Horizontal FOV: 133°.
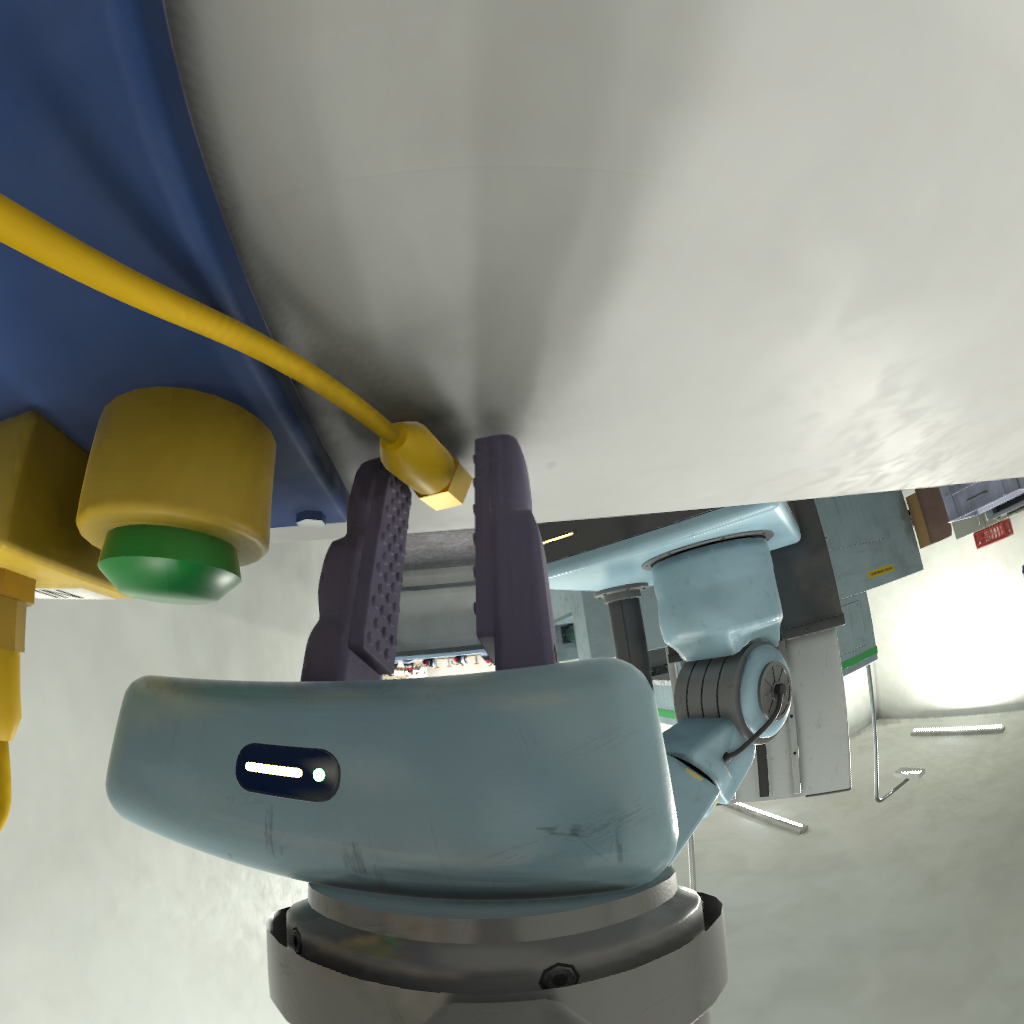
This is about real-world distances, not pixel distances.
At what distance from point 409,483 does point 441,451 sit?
0.011 metres

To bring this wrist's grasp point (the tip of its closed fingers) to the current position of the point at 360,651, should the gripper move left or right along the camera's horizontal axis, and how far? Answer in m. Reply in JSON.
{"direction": "left", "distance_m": 0.020}

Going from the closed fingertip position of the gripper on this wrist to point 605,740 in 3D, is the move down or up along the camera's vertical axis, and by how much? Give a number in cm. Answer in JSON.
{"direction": "down", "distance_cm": 4.1}

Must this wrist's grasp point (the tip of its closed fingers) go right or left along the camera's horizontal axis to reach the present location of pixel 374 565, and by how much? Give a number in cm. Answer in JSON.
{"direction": "left", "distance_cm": 2.0}

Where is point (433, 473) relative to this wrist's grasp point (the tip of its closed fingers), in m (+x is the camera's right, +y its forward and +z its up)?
(-0.010, -0.013, -0.004)

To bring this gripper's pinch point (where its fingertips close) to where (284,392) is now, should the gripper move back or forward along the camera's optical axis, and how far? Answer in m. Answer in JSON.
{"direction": "back", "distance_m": 0.042}

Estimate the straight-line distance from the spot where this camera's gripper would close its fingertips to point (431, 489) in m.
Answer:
0.015

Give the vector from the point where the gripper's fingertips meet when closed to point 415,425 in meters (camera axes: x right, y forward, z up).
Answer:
(-0.013, -0.019, 0.006)

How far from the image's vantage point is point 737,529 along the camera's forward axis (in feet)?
1.299

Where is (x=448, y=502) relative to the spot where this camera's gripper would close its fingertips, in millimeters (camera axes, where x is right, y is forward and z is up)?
(-9, 3, -11)

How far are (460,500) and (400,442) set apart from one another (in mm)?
32

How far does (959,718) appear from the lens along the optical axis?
8.784 ft

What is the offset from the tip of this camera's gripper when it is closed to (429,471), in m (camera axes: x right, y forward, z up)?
(-0.011, -0.015, -0.004)

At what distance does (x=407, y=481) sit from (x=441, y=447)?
1.2 centimetres

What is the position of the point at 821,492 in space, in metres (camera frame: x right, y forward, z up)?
(0.188, 0.222, 0.012)

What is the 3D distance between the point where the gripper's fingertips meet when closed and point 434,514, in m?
0.062

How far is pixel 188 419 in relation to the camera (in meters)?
0.062

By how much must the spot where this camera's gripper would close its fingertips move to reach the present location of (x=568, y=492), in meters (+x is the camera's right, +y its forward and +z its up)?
(0.031, 0.052, -0.006)

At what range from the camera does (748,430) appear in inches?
5.26

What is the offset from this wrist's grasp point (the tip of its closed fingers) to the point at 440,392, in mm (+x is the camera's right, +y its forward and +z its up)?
(-7, -21, 14)
